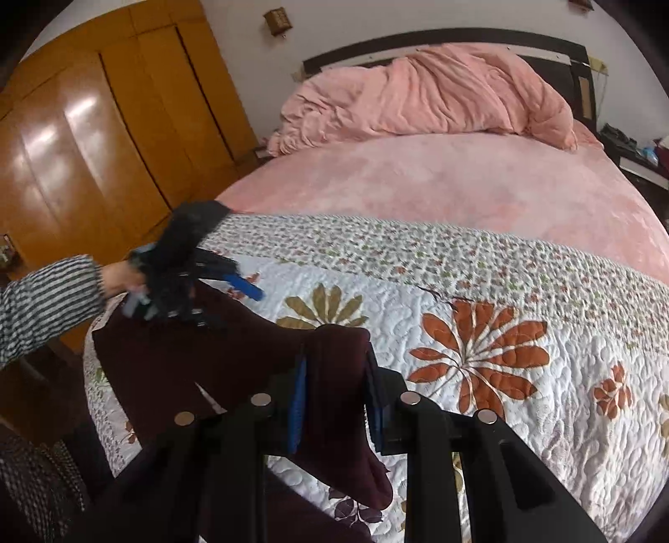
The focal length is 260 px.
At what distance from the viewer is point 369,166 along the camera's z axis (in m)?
0.737

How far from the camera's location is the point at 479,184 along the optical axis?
1.621ft

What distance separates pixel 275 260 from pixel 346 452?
0.430m

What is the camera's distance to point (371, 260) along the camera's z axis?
416 mm

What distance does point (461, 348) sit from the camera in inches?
10.17

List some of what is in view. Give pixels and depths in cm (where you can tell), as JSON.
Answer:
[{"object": "pink sheet", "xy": [460, 180], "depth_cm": 52.9}, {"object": "pants", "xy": [335, 368]}, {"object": "quilt", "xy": [544, 293], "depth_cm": 25.6}, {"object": "heaped pink duvet", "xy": [418, 96], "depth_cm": 81.9}, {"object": "wooden wardrobe", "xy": [105, 146]}]

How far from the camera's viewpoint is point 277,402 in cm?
7.7

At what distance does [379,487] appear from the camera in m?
0.117

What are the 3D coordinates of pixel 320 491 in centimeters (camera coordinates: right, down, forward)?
(-1.4, 20.8, 19.6)

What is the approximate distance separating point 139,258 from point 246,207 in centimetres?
58.8

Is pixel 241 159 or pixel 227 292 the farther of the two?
pixel 241 159

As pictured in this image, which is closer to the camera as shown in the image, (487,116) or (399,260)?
(399,260)

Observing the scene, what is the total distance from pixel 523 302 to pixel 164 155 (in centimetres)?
222.9

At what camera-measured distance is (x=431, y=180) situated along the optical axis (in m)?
0.563

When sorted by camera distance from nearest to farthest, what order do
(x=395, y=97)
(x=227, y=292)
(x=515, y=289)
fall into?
(x=515, y=289) < (x=227, y=292) < (x=395, y=97)

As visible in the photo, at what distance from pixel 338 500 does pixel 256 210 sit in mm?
760

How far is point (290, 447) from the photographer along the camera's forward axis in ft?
0.208

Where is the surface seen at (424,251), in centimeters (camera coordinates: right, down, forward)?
(14.5, -5.3, 39.0)
